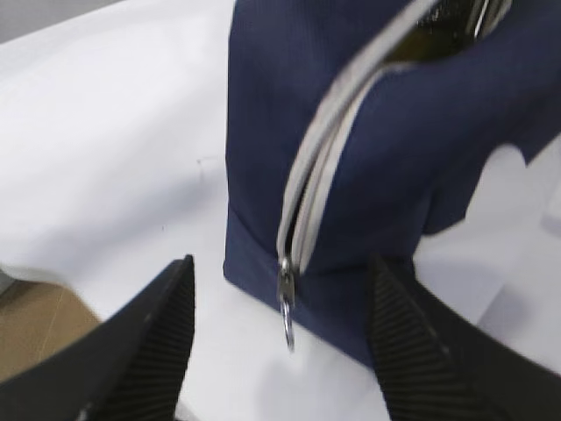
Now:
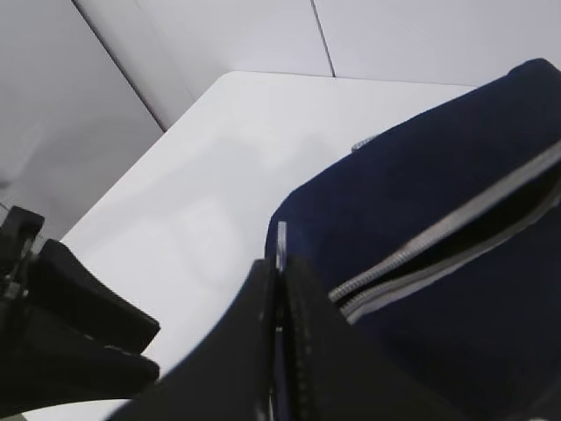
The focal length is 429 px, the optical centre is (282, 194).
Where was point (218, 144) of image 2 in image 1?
[194, 12]
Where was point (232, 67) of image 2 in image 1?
out of view
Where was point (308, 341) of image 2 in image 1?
on the gripper
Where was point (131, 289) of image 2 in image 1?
[62, 85]
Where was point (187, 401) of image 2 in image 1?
on the gripper
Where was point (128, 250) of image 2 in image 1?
[69, 60]
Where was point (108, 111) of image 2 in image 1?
out of view
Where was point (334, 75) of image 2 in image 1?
out of view
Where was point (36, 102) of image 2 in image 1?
out of view
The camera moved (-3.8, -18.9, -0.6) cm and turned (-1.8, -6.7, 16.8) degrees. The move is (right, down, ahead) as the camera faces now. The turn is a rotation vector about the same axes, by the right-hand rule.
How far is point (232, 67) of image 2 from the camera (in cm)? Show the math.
Same point in image 1: out of view, so can't triangulate
Depth ~ 87.0 cm
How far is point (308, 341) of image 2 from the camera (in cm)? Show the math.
Same point in image 1: it moves with the camera, so can't triangulate
Depth ~ 7.7 cm
